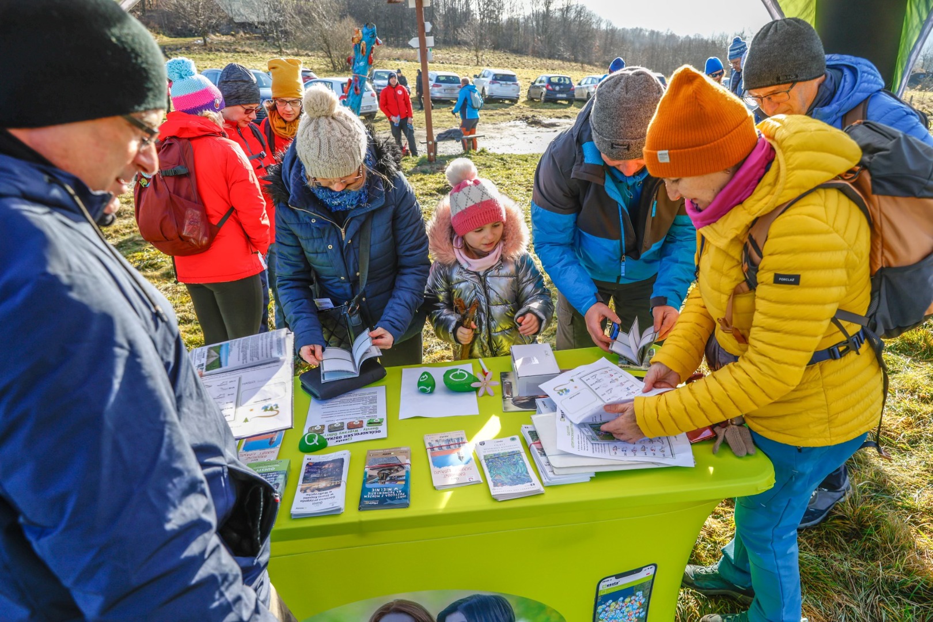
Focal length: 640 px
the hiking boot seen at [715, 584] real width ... 10 centimetres
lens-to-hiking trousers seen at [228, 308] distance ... 255 centimetres
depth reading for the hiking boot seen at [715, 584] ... 186 centimetres
